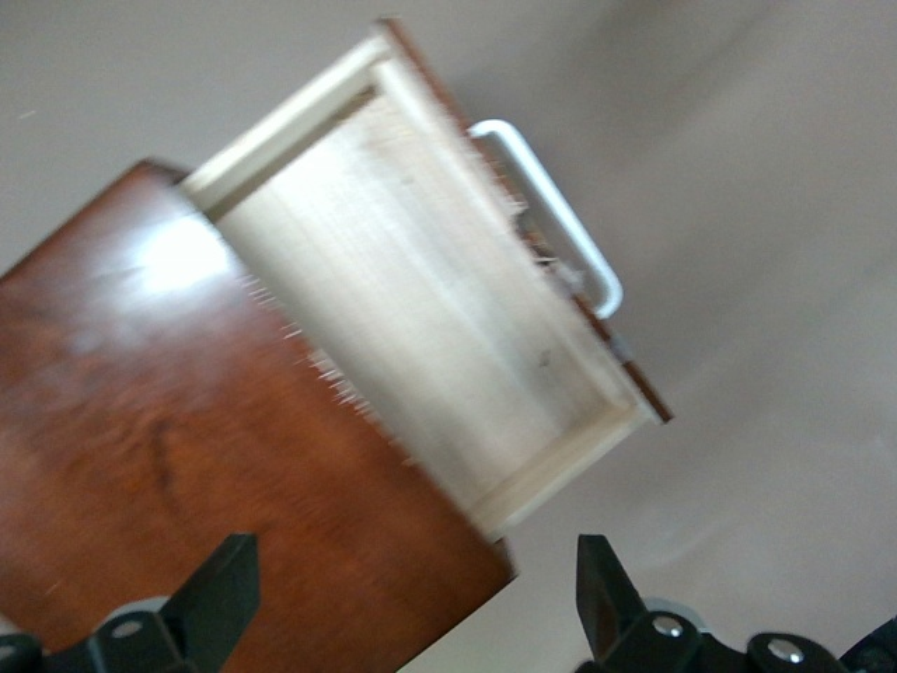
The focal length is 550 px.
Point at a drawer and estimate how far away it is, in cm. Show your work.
Pixel: (359, 202)
Edges: (283, 102), (557, 490)
Span in pixels = sqrt((557 - 283)^2 + (490 - 102)^2) = 475 px
Physical span: about 32.6 cm
Depth = focal length * physical span / span in pixels = 550 * 32.6 / 475 = 37.7 cm
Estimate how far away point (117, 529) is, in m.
0.330
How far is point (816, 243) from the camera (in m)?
0.565
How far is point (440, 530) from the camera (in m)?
0.354
